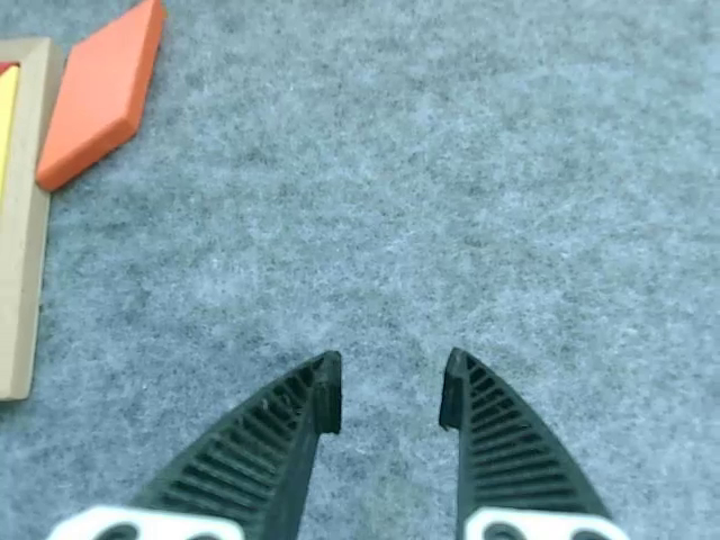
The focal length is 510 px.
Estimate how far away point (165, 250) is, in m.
0.158
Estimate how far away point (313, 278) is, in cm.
15.4
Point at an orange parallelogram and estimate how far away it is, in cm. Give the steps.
Location: (108, 70)
Opposite edges: (61, 83), (143, 106)
Apparent size = sqrt((143 - 61)^2 + (106 - 83)^2) = 85 px
Physical size: about 2.7 cm
Depth = focal length * physical size / apparent size = 510 * 2.7 / 85 = 16.2 cm
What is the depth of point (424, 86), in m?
0.170
